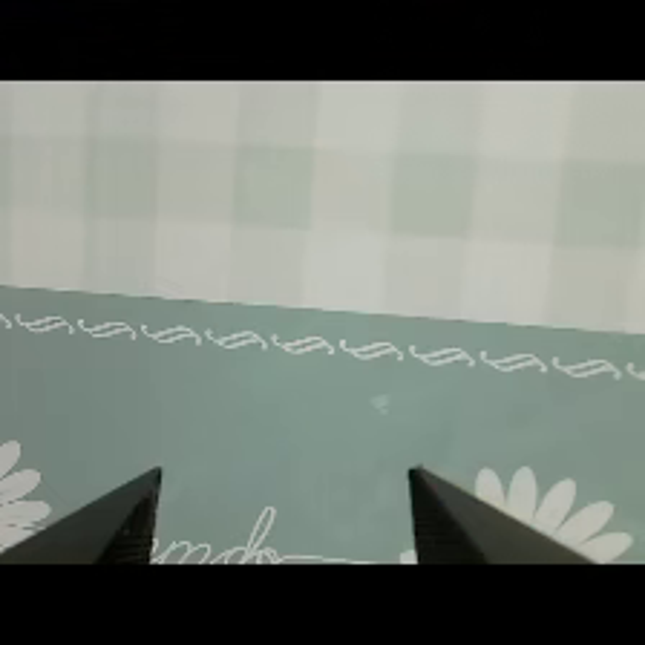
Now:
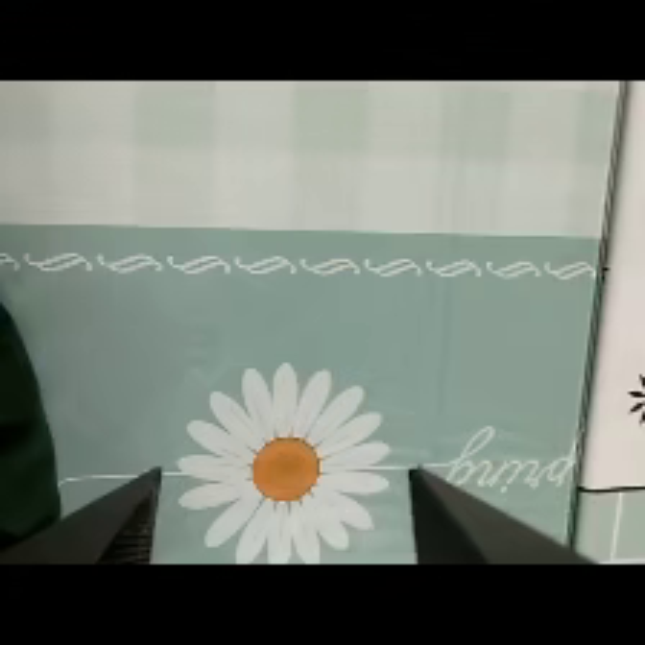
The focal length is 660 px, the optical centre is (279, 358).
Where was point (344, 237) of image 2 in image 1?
[609, 337]
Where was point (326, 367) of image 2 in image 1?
[571, 477]
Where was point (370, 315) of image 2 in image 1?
[631, 426]
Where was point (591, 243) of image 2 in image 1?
out of view
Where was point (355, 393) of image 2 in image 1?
[603, 510]
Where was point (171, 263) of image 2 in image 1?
[412, 350]
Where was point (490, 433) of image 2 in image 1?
out of view
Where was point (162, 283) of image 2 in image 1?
[401, 370]
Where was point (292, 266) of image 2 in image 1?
[544, 364]
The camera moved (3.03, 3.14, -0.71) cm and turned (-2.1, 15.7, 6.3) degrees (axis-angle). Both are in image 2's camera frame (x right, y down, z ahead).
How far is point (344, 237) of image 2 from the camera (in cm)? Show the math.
Match in image 1: (609, 337)
Lens distortion: small
With the camera's turn undone = (609, 337) rotated by (2.1, -15.7, -6.3) degrees = (401, 292)
Shift in x = 401 - 344 = 57 px
Pixels from centre = 401 - 279 = 122 px
Depth = (focal length * move right - pixels from centre * move ahead) / shift = (660 * 3.03 - 122 * (-0.71)) / 57 = (1999.8 - (-86.62)) / 57 = 2086.42 / 57 = 36.6 cm
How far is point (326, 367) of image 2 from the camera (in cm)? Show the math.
Match in image 1: (571, 477)
Lens distortion: small
With the camera's turn undone = (571, 477) rotated by (2.1, -15.7, -6.3) degrees = (382, 423)
Shift in x = 382 - 326 = 56 px
Pixels from centre = 382 - 279 = 103 px
Depth = (focal length * move right - pixels from centre * move ahead) / shift = (660 * 3.03 - 103 * (-0.71)) / 56 = (1999.8 - (-73.13)) / 56 = 2072.93 / 56 = 37.0 cm
